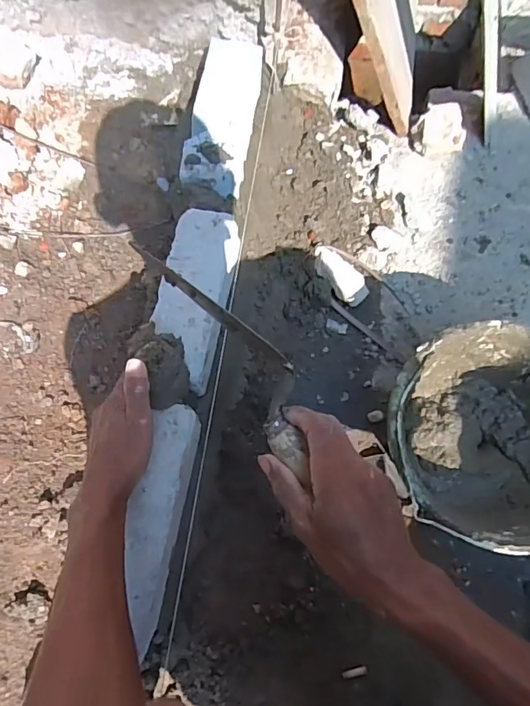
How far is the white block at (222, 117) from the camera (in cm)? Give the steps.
Opposite edges: (240, 40), (211, 189)
Real span ~ 21.9 cm
Span in the image = sqrt((240 - 211)**2 + (189 - 40)**2) = 152 px
Focal length ~ 480 px
Depth = focal length * real span / span in the image = 480 * 21.9 / 152 = 69.2 cm
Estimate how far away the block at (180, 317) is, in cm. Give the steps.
Opposite edges: (231, 215), (189, 387)
Real span ~ 22.5 cm
Span in the image = sqrt((231 - 189)**2 + (387 - 215)**2) = 177 px
Depth = focal length * real span / span in the image = 480 * 22.5 / 177 = 61.0 cm
